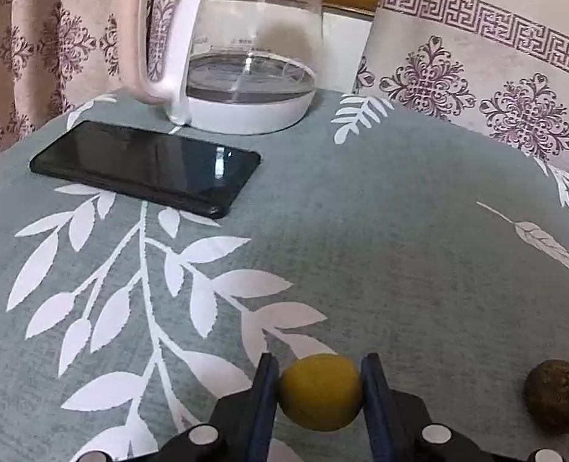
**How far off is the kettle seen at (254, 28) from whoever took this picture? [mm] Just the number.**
286

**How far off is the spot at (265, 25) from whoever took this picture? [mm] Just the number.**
287

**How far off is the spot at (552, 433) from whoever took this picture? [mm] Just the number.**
128

